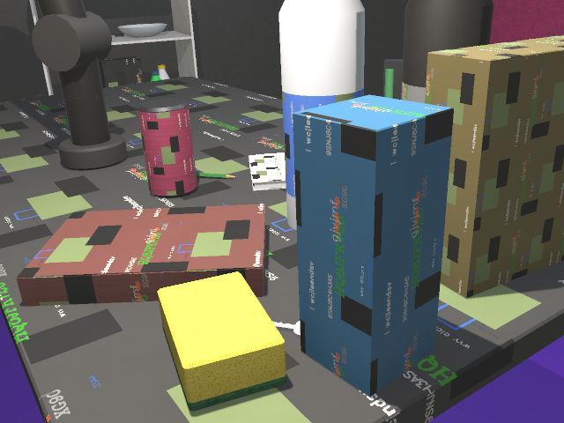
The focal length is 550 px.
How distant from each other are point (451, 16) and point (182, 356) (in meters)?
0.405

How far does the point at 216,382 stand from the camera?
36.8 centimetres

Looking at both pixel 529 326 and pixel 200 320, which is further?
pixel 529 326

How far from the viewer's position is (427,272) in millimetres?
379

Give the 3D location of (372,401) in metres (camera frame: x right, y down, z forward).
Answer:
(0.061, 0.128, 0.372)

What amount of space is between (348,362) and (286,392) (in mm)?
48

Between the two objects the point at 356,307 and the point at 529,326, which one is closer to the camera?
the point at 356,307

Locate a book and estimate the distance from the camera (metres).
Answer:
[144,254], 0.523 metres

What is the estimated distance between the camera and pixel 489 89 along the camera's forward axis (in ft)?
1.356

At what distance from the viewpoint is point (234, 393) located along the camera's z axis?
0.377m

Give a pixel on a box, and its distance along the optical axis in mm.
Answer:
(370, 233), 329 mm

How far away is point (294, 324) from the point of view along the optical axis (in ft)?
1.488

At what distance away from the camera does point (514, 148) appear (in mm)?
449

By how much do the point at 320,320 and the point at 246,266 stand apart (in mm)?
118

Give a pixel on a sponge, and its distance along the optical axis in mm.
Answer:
[220, 340], 379 mm

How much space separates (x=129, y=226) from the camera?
0.584m

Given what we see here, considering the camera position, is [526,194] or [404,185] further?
[526,194]

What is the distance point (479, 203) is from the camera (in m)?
0.450

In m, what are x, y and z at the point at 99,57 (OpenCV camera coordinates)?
(-0.285, -0.240, 0.861)

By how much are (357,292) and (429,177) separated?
0.086m
